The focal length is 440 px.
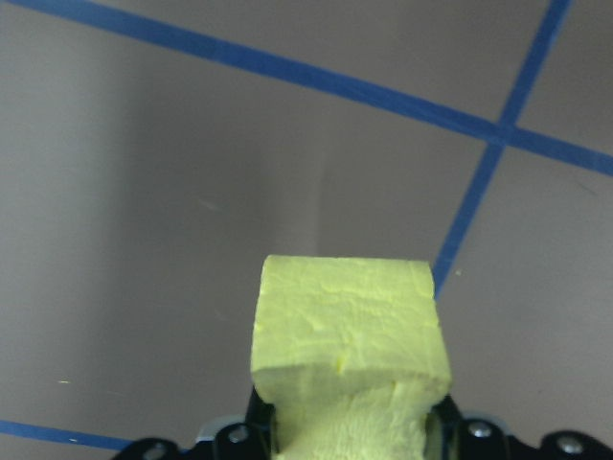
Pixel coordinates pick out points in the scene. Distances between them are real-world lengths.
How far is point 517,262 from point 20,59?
267 mm

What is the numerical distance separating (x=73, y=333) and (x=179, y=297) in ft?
0.21

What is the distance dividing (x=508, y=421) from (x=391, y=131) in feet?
0.68

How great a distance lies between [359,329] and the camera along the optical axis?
141mm

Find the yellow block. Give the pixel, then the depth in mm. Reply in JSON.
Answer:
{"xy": [350, 350], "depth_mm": 135}

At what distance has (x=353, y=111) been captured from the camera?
21.3 centimetres

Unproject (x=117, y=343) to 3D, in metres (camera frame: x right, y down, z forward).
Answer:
(-0.109, 0.065, 0.248)

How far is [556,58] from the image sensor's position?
0.691 ft

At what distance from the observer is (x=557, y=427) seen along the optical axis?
29.3cm

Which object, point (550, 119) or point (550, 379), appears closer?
point (550, 119)

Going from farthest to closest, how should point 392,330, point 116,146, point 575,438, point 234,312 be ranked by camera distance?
point 234,312 > point 116,146 > point 392,330 > point 575,438

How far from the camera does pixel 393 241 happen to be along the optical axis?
238 millimetres

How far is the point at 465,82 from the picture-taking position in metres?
0.21

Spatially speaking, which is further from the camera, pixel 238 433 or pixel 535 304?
pixel 535 304

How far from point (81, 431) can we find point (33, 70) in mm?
207

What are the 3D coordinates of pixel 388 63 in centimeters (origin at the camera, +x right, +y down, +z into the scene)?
(3.6, -7.6, 20.6)

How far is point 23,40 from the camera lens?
192mm

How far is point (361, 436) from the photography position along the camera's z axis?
139mm
